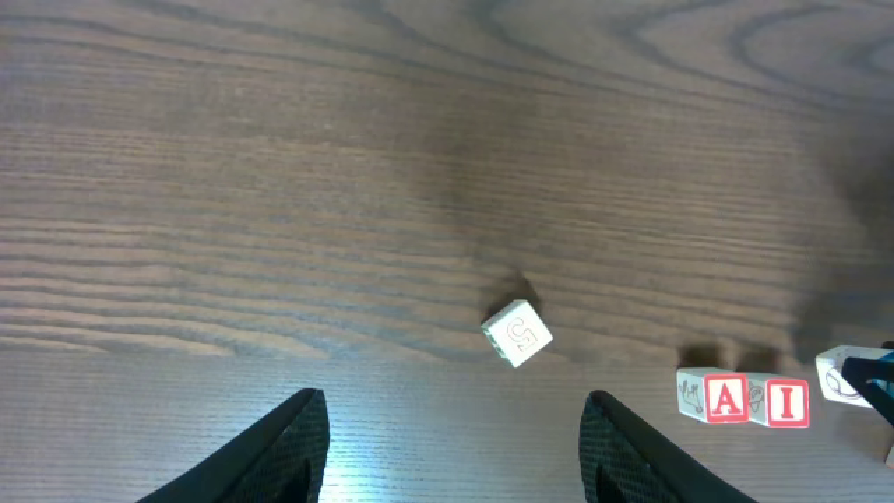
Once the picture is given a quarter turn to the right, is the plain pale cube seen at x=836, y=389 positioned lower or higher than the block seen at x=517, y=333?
lower

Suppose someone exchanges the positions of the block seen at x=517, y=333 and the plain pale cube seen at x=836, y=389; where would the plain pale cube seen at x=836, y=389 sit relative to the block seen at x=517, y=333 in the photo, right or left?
left

